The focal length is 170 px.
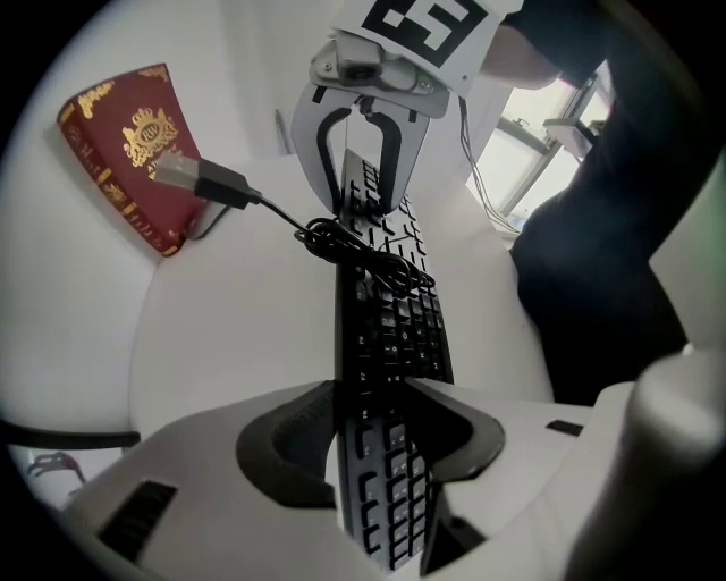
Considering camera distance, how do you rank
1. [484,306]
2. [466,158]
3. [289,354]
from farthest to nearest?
1. [466,158]
2. [484,306]
3. [289,354]

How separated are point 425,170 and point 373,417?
0.438m

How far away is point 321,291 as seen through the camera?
0.181 metres

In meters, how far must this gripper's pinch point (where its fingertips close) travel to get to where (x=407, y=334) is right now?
0.036

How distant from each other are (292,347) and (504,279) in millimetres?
296

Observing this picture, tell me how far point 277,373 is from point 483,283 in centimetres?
27.0

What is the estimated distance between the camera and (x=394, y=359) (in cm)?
11.6

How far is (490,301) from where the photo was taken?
0.198 m

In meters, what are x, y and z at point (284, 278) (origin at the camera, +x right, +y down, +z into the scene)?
(-0.091, -0.015, 0.184)

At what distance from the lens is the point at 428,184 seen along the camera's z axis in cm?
29.7

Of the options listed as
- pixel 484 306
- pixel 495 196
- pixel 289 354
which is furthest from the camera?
pixel 495 196

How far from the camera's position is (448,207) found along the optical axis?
271mm

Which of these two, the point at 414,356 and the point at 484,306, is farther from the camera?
the point at 484,306

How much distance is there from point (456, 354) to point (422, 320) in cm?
7.5

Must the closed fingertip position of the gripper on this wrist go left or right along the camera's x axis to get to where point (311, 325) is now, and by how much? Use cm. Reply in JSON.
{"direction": "left", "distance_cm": 6.0}

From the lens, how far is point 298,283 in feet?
0.599

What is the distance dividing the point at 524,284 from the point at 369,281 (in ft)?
0.859

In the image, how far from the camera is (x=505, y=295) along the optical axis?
20.5 cm

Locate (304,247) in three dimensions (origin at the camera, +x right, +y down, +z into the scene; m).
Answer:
(-0.074, -0.055, 0.204)

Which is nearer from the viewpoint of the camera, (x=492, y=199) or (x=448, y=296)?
(x=448, y=296)

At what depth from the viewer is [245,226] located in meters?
0.215

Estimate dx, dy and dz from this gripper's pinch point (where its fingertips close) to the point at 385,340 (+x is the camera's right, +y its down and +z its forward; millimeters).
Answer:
(7, -18, 8)

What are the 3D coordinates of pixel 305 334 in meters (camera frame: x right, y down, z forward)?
(-0.057, 0.042, 0.160)

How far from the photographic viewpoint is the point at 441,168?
34.0cm

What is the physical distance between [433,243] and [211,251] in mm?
316

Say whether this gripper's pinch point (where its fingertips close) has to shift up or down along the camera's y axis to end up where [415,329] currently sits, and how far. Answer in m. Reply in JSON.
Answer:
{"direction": "up", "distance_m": 0.024}
